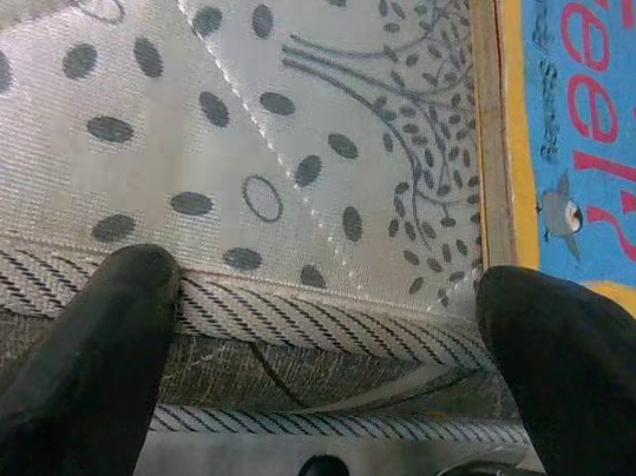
Ranking point (x=171, y=248) and point (x=404, y=389) by depth, the farther comes out as point (x=404, y=389).
The depth of point (x=456, y=75) is 135 mm.
In terms of distance to the camera, between point (x=210, y=194) and point (x=557, y=390) the larger belongs to point (x=210, y=194).
Point (x=203, y=297) appears at a camera distance of 97 mm.
Along the camera's viewing axis, point (x=336, y=34) is 120 mm out.
The direct distance between point (x=336, y=34) and point (x=203, y=297) works out to 73 mm.
